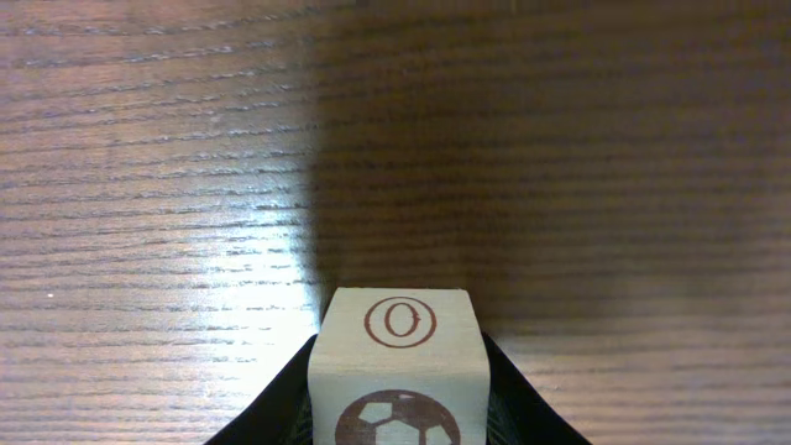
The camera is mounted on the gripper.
**Question:** The white-faced block at (399,364): how do the jaws need to move on all three axes to get there in centimetres?
**Answer:** 0.2 centimetres right / 2.0 centimetres up / 2.0 centimetres back

